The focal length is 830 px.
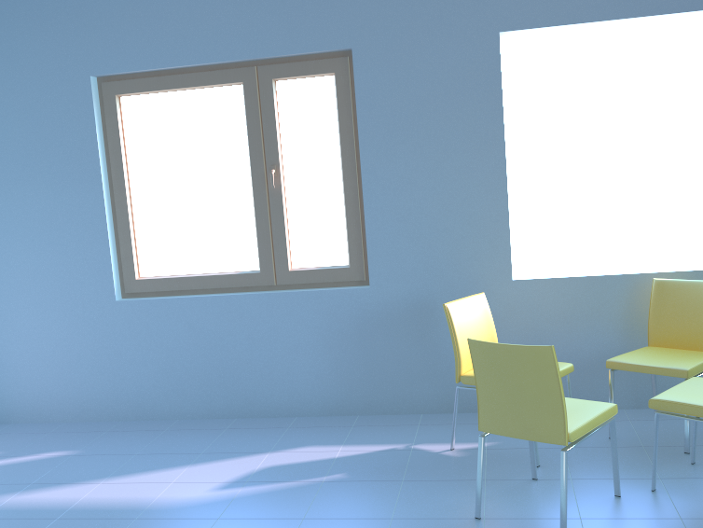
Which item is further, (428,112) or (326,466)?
(428,112)

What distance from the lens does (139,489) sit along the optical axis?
370 cm

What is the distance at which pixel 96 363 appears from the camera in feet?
15.8

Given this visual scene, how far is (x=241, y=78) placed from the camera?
4.50m

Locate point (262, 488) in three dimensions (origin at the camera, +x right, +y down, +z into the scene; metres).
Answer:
(-0.39, 0.98, 3.60)

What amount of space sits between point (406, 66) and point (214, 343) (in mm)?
1845

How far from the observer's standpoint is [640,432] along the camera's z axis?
13.0 feet

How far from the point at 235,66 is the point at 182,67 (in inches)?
11.7

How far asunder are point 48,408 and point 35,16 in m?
2.25

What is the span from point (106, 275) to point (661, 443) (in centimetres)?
307

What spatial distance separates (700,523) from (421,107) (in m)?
2.38

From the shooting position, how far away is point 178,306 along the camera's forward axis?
467 cm

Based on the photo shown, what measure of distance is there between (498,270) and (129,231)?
82.2 inches

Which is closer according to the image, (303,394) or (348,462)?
(348,462)

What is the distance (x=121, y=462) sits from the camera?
4089 mm

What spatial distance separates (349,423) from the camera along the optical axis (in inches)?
175

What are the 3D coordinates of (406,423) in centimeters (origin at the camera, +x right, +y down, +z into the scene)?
(29, 84, 435)

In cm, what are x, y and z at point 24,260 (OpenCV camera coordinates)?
(-190, -2, 480)

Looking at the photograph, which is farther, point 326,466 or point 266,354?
point 266,354

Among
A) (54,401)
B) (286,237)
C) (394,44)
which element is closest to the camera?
(394,44)

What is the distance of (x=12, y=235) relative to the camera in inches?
189

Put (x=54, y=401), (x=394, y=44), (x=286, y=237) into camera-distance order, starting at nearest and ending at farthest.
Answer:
(x=394, y=44), (x=286, y=237), (x=54, y=401)

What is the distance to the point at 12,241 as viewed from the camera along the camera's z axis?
4.80 m
